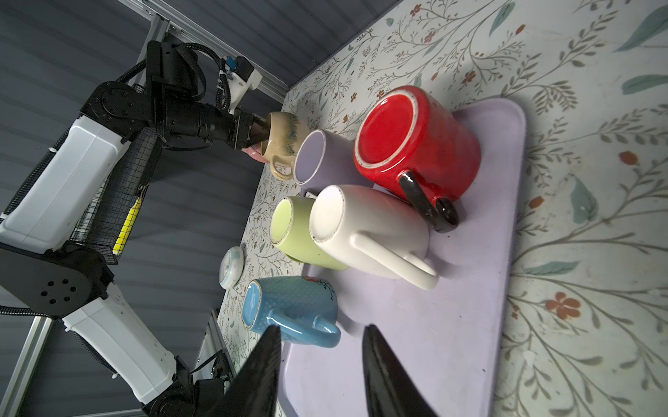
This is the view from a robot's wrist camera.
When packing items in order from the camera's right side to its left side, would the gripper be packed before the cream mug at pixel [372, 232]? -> no
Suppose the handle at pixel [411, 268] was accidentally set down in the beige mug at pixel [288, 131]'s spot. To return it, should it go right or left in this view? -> right
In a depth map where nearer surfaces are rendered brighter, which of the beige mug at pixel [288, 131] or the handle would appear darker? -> the beige mug
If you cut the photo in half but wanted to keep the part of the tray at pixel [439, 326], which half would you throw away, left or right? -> left
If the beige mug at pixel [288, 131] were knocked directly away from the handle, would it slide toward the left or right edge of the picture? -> left
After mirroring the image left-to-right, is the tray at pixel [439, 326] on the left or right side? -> left
